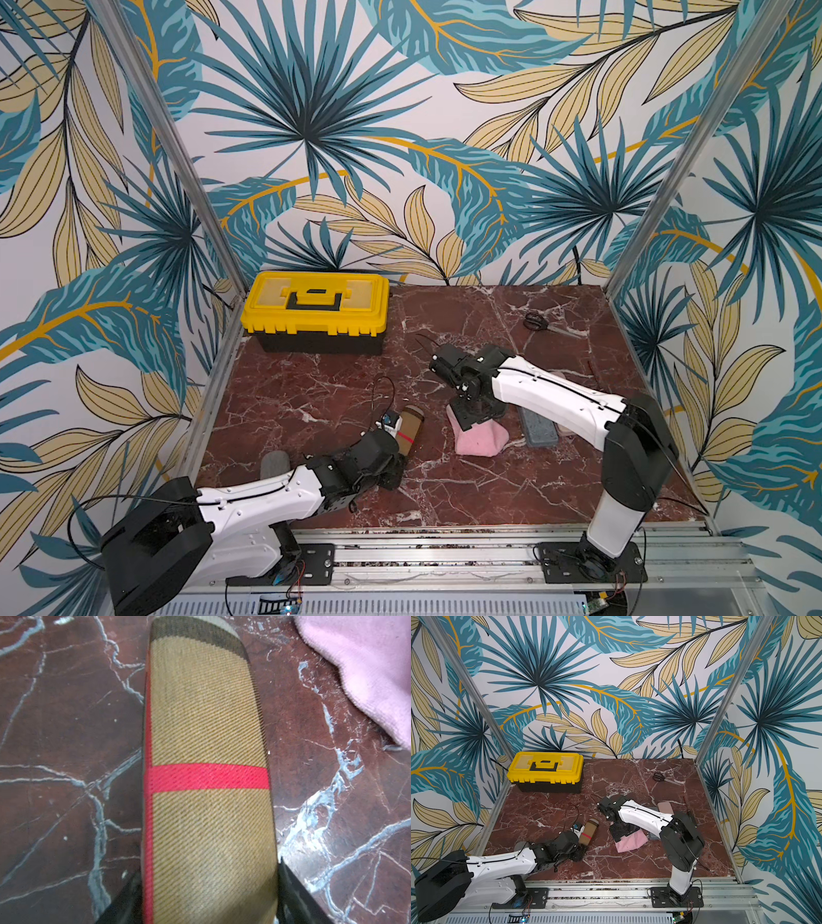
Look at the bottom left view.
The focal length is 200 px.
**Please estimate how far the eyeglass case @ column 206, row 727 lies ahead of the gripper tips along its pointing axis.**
0.3 in

